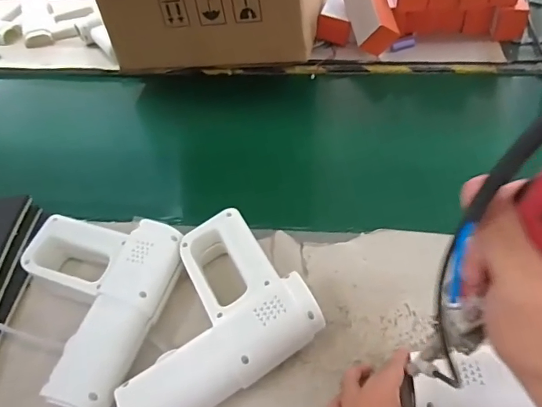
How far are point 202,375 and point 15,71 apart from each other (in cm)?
96.9

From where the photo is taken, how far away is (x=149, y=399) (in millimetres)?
443

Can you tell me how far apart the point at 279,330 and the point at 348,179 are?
55.1 centimetres

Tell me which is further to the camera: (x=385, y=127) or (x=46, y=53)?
(x=46, y=53)

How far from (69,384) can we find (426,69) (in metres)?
0.766

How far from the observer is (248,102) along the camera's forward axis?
89.8 centimetres

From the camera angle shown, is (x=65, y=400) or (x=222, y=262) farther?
(x=222, y=262)

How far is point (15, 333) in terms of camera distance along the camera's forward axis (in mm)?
564

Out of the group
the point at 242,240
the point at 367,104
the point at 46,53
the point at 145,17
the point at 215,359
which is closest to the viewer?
the point at 215,359

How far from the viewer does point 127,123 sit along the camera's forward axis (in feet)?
3.429

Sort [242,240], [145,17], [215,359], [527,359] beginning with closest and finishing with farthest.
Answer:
1. [527,359]
2. [215,359]
3. [242,240]
4. [145,17]

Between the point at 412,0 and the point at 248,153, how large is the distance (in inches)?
17.34

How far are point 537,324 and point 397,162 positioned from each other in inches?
31.59

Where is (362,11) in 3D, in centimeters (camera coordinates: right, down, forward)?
(17.9, -37.7, 87.7)

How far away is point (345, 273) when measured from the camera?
1.817 ft

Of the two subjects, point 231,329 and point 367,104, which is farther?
point 367,104

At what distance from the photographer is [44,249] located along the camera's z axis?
593 millimetres

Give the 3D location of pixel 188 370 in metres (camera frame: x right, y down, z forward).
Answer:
(-0.077, 0.157, 0.451)

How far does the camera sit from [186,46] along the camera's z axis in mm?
850

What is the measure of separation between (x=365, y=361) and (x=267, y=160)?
0.490 m

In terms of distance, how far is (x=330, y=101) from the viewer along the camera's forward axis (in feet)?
3.037

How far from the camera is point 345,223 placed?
0.962 metres

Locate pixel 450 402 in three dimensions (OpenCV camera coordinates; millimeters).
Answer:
(158, 174, 405)
